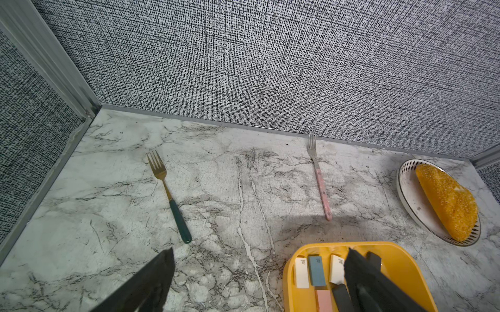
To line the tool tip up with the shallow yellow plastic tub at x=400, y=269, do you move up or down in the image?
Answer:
down
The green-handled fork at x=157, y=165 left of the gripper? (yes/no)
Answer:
yes
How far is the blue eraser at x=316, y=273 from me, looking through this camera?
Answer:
30.6cm
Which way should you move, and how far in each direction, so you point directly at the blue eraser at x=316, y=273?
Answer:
right: 10.7cm, down: 21.9cm
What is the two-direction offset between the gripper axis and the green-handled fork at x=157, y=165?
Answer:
left: 20.4cm, down: 8.7cm
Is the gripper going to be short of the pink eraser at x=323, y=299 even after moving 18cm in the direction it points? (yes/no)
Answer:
no
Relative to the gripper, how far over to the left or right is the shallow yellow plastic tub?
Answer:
right: 26.1cm
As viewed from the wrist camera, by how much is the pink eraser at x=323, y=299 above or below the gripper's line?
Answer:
down: 24.4cm
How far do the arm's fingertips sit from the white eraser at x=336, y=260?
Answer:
4.0cm
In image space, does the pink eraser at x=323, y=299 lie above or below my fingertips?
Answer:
below
